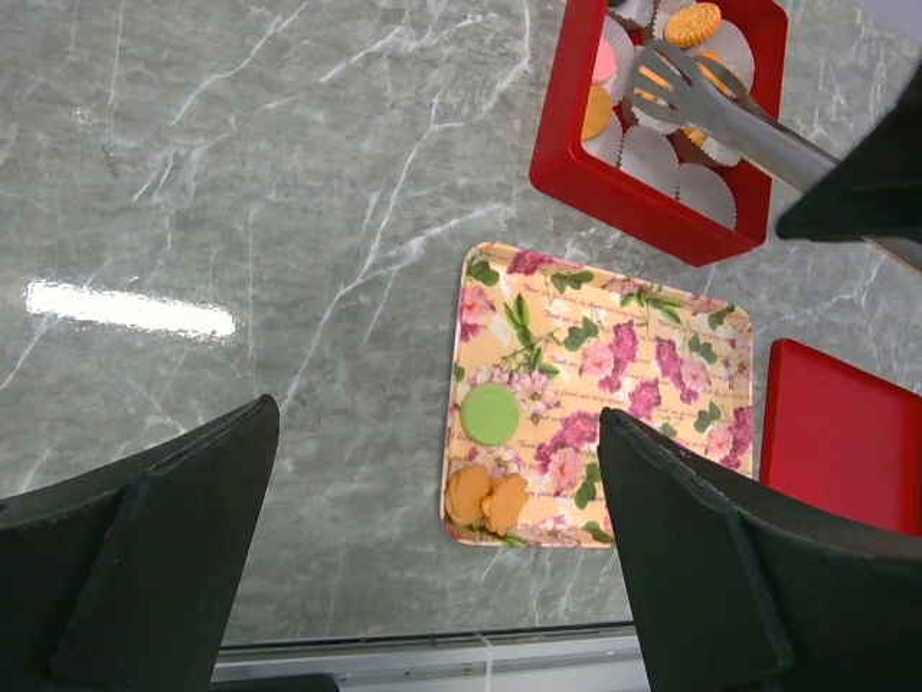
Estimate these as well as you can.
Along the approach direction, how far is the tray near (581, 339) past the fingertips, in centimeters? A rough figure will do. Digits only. 21
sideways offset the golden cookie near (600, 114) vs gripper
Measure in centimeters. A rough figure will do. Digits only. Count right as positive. +12
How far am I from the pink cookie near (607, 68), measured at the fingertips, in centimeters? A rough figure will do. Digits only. 44
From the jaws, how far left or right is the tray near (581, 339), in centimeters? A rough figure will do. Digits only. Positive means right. +10
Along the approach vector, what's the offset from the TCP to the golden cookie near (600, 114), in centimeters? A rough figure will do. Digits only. 36
